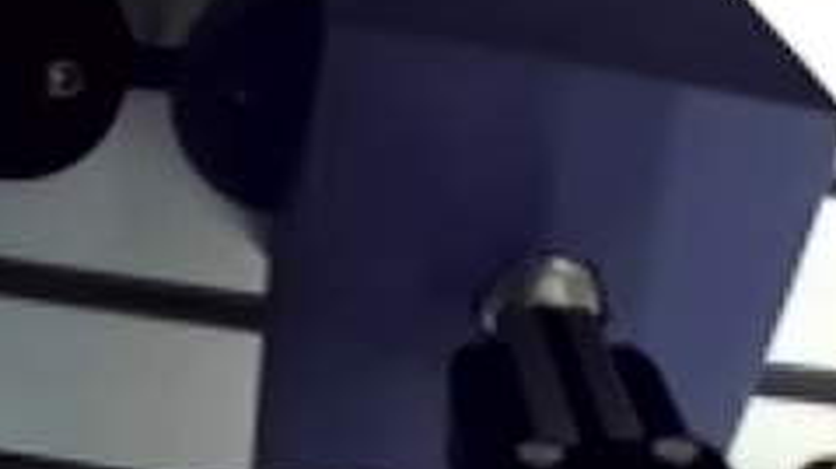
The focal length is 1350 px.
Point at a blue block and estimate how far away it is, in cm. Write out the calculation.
Position in the image: (571, 110)
Edge pixels: (288, 189), (808, 215)
Span in the image = √((808 − 288)² + (215 − 189)²) = 521 px
True span ≈ 7.4 cm
Depth = focal length × true span / span in the image = 1350 × 7.4 / 521 = 19.2 cm
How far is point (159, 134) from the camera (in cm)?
25.7
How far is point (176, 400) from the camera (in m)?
0.28
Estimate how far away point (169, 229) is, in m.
0.27
